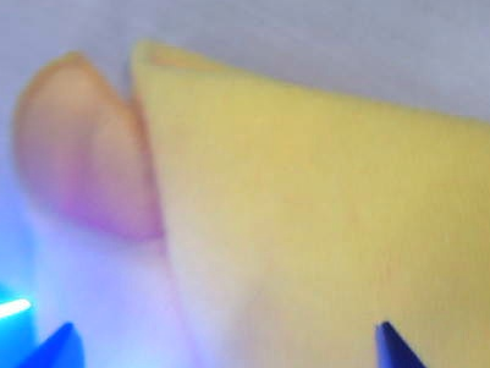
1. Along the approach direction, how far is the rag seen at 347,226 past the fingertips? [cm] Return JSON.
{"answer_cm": 8.4}
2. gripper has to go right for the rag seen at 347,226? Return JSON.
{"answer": true}
